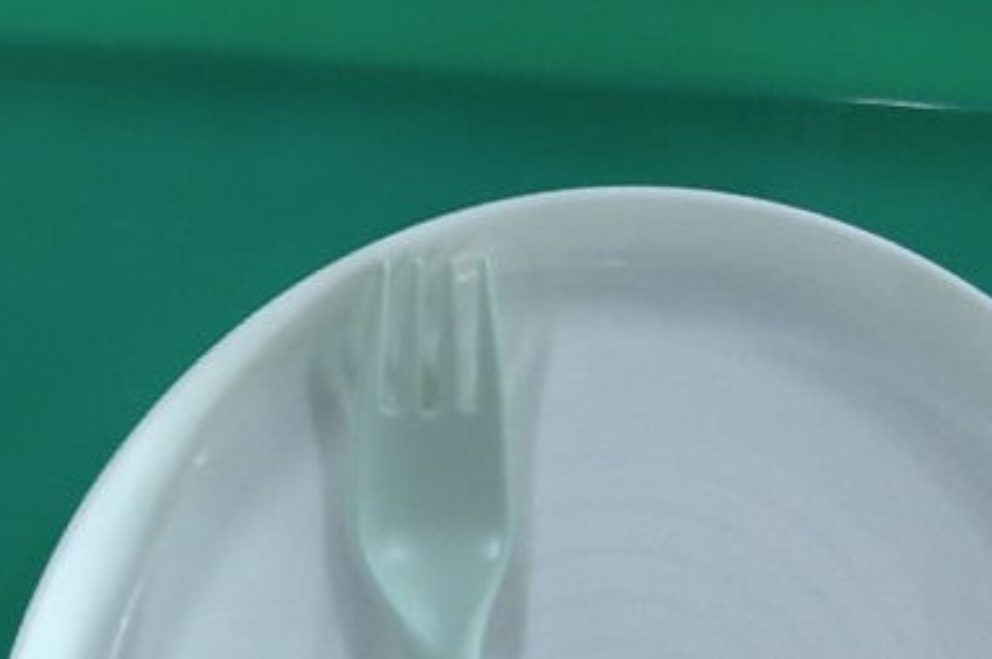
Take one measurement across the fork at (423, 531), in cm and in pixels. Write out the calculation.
Actual size ≈ 2.4 cm
Endpoints: (354, 531), (512, 531)
Apparent size = 512 - 354 = 158 px
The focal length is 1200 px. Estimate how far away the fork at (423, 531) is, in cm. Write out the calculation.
Depth = focal length * actual size / apparent size = 1200 * 2.4 / 158 = 18.2 cm
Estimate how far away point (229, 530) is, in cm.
18.1
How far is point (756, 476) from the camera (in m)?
0.184
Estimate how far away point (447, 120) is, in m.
0.194
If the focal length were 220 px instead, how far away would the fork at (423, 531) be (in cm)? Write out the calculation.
Depth = focal length * actual size / apparent size = 220 * 2.4 / 158 = 3.3 cm
